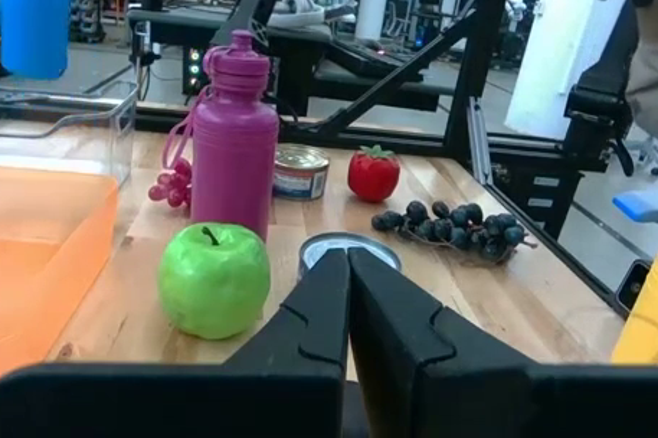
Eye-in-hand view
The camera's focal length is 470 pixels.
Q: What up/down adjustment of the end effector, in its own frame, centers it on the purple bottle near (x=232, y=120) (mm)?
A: 27 mm down.
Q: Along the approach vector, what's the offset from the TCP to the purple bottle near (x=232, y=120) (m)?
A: Approximately 0.280 m.
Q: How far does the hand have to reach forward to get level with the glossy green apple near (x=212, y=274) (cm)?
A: Approximately 16.4 cm.
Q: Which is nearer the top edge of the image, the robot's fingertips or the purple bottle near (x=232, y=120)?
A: The purple bottle near (x=232, y=120).
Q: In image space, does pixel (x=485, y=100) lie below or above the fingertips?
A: Above.
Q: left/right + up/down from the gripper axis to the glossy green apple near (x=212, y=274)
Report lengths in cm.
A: 7.0 cm left and 10.1 cm down.
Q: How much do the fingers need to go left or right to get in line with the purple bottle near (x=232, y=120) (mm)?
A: 70 mm left.
